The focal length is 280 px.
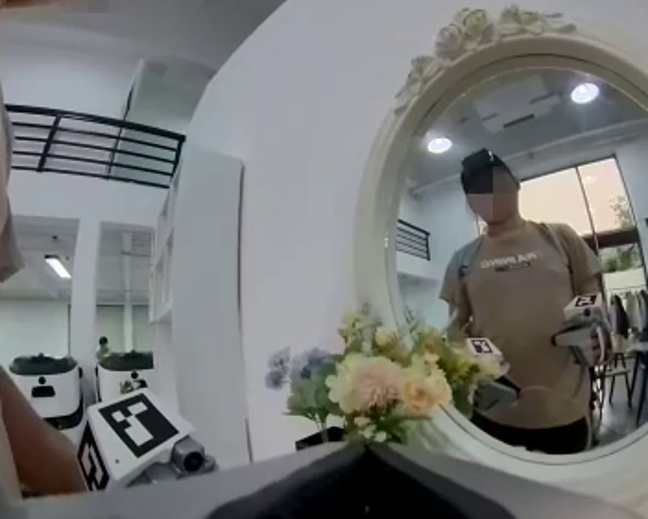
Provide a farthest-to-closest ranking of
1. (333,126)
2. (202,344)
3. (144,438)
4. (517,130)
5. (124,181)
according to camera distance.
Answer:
(124,181) → (202,344) → (333,126) → (517,130) → (144,438)

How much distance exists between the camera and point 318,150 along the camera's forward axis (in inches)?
27.92

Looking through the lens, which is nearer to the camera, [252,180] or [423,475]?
[423,475]

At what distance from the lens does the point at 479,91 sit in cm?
39.0

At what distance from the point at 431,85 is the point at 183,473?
59.2 cm

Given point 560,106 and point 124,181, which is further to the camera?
point 124,181

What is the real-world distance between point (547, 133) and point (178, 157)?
3.841 m

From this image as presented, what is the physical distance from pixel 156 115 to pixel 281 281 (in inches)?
168.76

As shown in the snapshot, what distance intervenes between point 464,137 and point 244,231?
34.72 inches

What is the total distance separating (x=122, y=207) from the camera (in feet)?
8.984

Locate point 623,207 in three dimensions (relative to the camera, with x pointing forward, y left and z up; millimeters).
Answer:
(230, -358, 81)

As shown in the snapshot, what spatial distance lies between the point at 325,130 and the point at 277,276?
412 mm

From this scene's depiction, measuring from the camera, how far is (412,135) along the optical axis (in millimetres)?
460

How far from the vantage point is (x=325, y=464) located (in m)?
0.081

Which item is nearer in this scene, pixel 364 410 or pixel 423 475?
pixel 423 475

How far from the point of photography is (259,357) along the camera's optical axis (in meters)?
0.877

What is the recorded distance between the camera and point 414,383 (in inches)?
10.65

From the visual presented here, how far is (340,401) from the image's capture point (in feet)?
1.010

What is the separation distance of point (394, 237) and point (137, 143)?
386.3 centimetres

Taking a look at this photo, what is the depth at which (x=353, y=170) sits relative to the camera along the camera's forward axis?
0.565 meters

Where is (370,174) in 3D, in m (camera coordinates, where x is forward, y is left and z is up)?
(0.492, -0.079, 0.153)

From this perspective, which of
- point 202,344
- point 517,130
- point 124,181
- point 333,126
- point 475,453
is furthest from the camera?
point 124,181

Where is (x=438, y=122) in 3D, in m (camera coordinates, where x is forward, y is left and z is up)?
(0.441, -0.188, 0.241)
